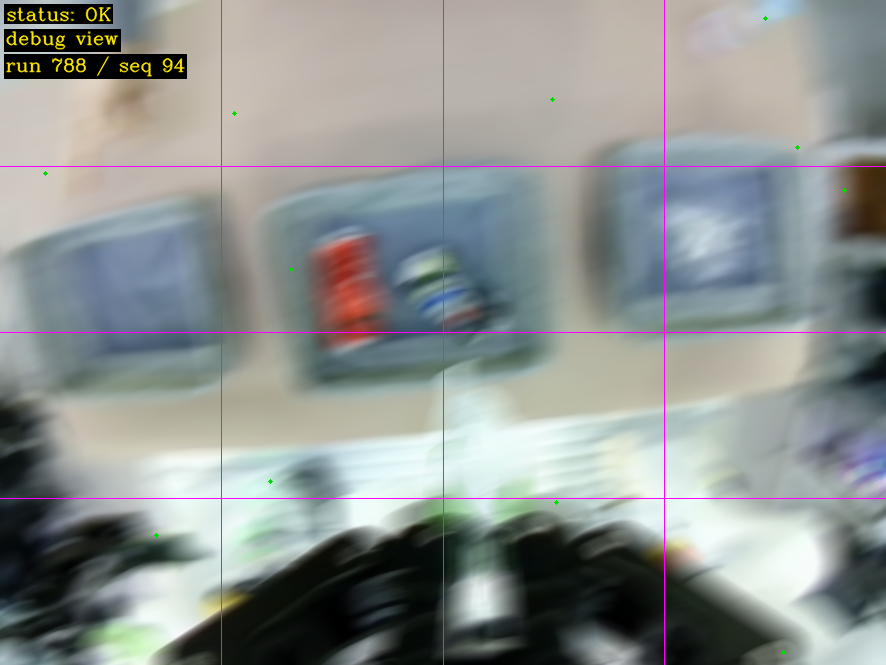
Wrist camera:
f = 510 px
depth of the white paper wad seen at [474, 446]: 124 mm.
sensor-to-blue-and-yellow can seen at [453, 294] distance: 555 mm.
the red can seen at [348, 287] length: 131 mm.
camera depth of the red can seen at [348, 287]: 549 mm.
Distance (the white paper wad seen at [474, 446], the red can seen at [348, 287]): 448 mm.
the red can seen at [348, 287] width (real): 54 mm.
